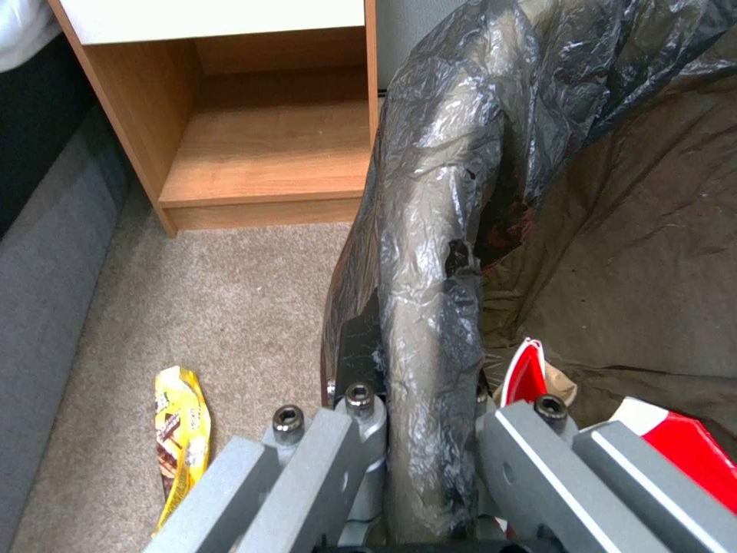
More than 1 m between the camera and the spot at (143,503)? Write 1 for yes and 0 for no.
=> 0
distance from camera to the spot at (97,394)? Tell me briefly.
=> 0.518 m from the camera.
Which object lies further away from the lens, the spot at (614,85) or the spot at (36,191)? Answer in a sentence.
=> I'd go with the spot at (36,191).
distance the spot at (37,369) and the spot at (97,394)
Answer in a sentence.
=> I get 0.072 m.
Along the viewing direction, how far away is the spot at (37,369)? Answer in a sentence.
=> I'd estimate 0.472 m.
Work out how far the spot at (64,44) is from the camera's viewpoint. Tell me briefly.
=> Roughly 0.511 m from the viewpoint.
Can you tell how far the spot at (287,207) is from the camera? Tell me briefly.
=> 0.660 m.
